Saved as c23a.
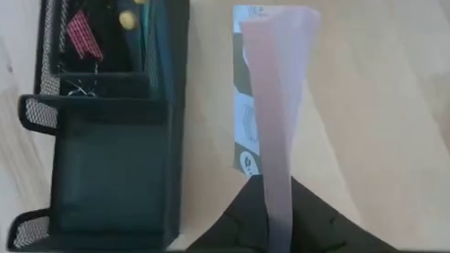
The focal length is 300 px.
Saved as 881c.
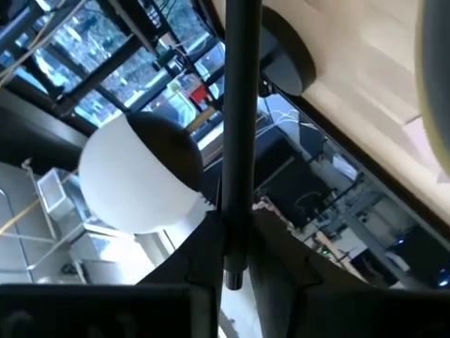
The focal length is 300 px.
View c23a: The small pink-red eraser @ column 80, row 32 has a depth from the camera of 23.2 centimeters.
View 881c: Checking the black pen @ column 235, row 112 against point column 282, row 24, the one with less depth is the black pen @ column 235, row 112.
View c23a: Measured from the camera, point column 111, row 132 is 25.3 centimeters away.
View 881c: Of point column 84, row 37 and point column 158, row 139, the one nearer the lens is point column 158, row 139.
